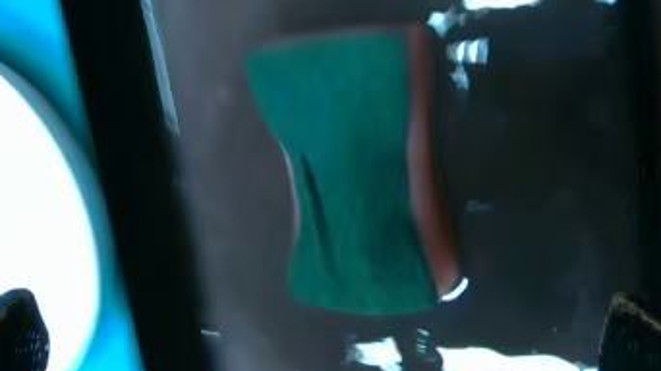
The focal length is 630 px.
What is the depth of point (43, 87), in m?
0.269
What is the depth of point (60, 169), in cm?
27.2
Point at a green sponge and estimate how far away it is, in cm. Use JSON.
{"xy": [339, 82], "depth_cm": 19.4}
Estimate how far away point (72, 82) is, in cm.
26.1
